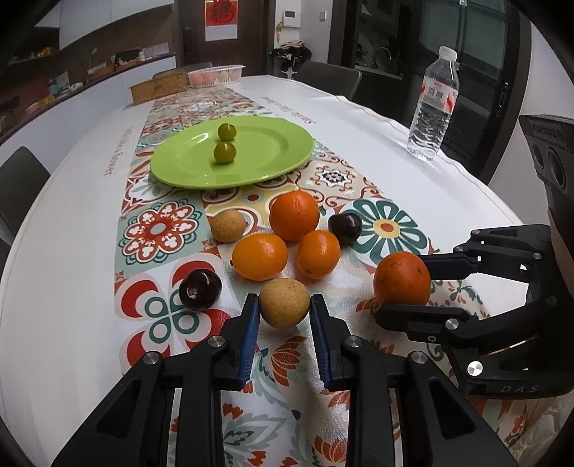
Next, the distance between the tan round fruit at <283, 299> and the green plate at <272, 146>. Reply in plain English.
About 23.8 cm apart.
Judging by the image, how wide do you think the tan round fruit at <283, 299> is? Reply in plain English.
About 2.6 cm.
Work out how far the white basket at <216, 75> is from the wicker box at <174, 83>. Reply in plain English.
Roughly 18.2 cm in a straight line.
